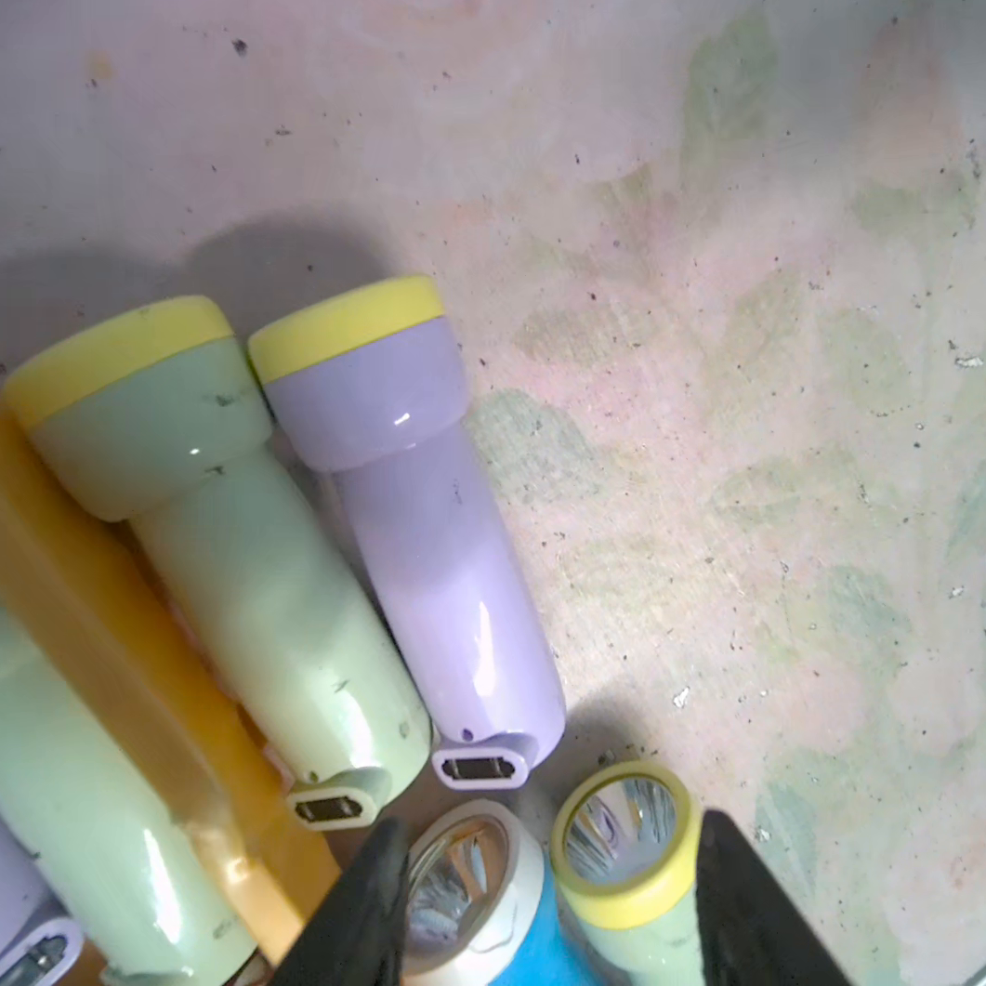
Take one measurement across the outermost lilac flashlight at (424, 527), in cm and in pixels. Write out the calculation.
Actual size ≈ 11.5 cm
Endpoints: (333, 297), (525, 778)
Apparent size = √((525 − 333)² + (778 − 297)²) = 518 px
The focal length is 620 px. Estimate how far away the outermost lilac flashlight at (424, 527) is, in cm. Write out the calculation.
Depth = focal length × actual size / apparent size = 620 × 11.5 / 518 = 13.8 cm
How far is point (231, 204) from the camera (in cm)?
15.9
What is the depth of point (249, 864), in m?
0.111
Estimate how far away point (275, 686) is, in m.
0.144
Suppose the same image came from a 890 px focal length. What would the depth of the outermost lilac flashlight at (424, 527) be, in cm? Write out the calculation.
Depth = focal length × actual size / apparent size = 890 × 11.5 / 518 = 19.8 cm
